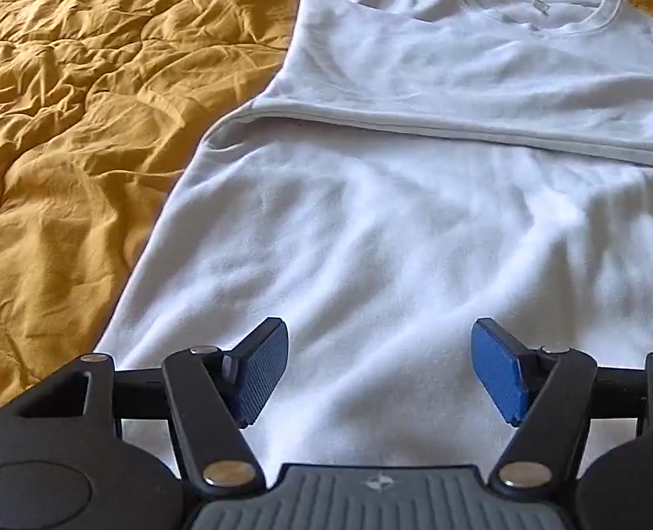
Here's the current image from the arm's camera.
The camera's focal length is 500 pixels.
The spot at pixel column 450, row 35 sits 40.9 centimetres from the camera.
Seen from the camera, of the spot at pixel column 635, row 106 and the spot at pixel column 396, row 254 the further one is the spot at pixel column 635, row 106.
Depth-wise, of the spot at pixel column 361, row 459 and the spot at pixel column 423, row 141, the nearer is the spot at pixel column 361, row 459.
Measured in 3D, the distance from the spot at pixel column 587, row 183 to the spot at pixel column 450, row 35 is 21.8 centimetres.
The camera depth at the spot at pixel column 361, row 407 is 17.1 centimetres.
The segment joining the spot at pixel column 361, row 459 and the spot at pixel column 423, row 141 has a length of 22.1 centimetres.
As the crow flies, the spot at pixel column 361, row 407 to the spot at pixel column 396, row 254 is 9.2 centimetres.
